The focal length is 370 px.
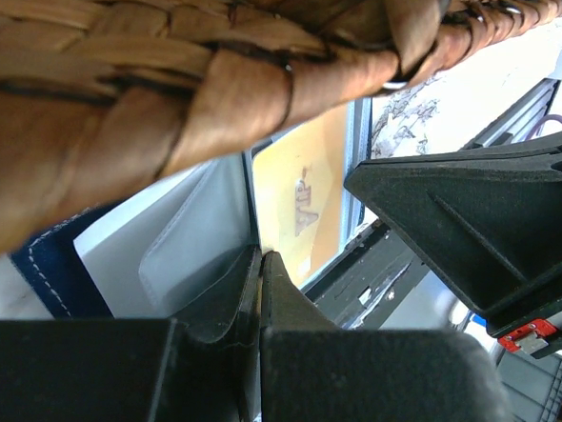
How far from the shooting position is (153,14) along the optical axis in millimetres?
42

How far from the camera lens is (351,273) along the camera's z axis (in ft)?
0.879

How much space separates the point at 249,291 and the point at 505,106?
429mm

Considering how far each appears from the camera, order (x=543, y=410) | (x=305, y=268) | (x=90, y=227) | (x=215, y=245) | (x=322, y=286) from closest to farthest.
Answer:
(x=90, y=227) → (x=215, y=245) → (x=305, y=268) → (x=322, y=286) → (x=543, y=410)

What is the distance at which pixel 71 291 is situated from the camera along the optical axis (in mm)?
100

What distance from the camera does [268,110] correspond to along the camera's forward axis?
0.092 ft

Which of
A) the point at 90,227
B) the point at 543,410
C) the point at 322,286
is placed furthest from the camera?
the point at 543,410

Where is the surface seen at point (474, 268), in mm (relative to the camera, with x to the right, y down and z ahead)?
(79, 23, 152)

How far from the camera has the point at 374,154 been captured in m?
0.217

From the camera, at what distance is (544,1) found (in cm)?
8.1

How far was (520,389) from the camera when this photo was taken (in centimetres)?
212.3

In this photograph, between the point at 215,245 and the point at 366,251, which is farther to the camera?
the point at 366,251

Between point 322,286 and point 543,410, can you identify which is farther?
point 543,410

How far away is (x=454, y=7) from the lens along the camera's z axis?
62mm

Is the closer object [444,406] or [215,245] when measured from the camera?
[444,406]

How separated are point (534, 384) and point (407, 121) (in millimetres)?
2556

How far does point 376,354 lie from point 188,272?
10.7 cm

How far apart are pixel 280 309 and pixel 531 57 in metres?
0.470

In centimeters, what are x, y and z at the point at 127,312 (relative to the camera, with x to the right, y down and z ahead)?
(-4.8, 3.2, 11.6)

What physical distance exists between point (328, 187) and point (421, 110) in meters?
0.118

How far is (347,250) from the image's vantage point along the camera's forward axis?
27.2 centimetres

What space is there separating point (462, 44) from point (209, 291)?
7.7 cm

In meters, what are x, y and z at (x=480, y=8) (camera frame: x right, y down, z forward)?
(0.034, -0.035, 0.064)
